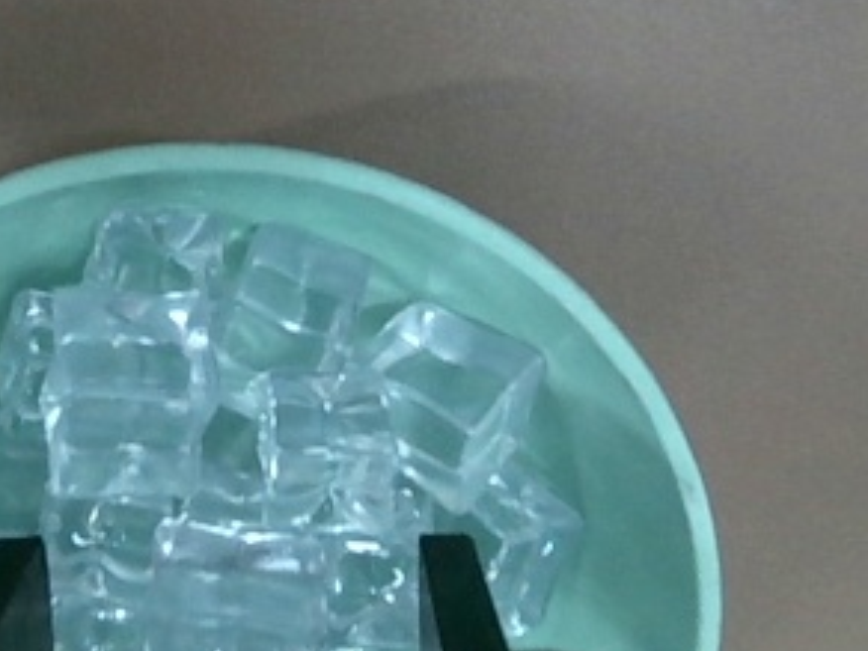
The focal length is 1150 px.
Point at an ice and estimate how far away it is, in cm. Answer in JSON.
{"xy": [462, 379], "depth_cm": 17.2}
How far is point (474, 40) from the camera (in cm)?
18.7
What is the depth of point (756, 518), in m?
0.207
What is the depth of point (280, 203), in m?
0.162
